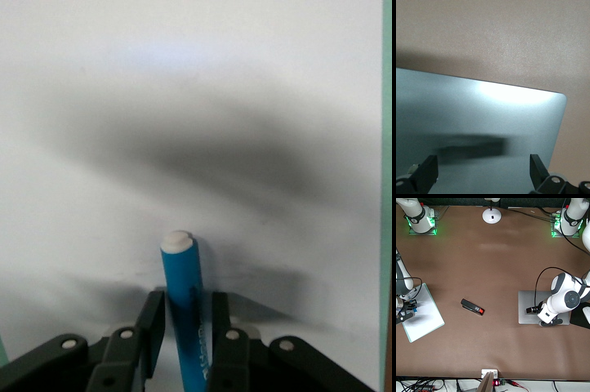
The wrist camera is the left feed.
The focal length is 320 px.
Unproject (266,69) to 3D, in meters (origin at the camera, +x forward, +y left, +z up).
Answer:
(0.131, -0.030, 0.053)

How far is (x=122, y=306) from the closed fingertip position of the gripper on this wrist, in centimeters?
3.8

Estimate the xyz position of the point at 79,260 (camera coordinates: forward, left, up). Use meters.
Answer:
(0.168, 0.061, -0.034)

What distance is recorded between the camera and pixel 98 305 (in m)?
0.17

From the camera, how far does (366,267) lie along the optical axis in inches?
5.78

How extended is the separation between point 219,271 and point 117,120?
87 mm

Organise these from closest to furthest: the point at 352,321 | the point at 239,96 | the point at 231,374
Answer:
the point at 231,374 → the point at 239,96 → the point at 352,321

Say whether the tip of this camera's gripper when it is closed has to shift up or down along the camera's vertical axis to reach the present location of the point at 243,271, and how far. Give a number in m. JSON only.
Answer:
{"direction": "up", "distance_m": 0.023}

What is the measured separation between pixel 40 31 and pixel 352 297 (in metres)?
0.19

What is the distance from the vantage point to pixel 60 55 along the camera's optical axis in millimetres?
142

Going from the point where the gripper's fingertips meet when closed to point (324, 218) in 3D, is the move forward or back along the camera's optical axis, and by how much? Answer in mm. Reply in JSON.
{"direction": "back", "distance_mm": 20}

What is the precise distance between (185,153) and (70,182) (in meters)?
0.06

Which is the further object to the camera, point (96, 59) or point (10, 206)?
point (10, 206)

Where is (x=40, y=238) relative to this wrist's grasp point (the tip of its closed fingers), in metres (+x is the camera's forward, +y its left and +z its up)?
(0.004, 0.078, 0.039)

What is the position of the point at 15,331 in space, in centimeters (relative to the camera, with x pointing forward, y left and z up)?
(18.7, 10.5, -7.9)

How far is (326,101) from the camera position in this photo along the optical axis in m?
0.13

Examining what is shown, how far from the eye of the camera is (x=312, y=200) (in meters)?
0.14

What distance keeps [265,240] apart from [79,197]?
0.306 feet

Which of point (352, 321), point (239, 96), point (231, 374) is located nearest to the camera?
point (231, 374)

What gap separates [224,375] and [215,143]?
9.2 centimetres

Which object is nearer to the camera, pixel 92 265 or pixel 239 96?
pixel 239 96

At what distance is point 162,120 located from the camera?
0.14 meters

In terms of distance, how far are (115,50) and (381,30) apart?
0.11m

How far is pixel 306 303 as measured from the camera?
0.511 ft

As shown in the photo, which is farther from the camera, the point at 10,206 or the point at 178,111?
the point at 10,206

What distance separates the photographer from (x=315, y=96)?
131mm

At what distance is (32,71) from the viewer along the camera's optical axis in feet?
0.48
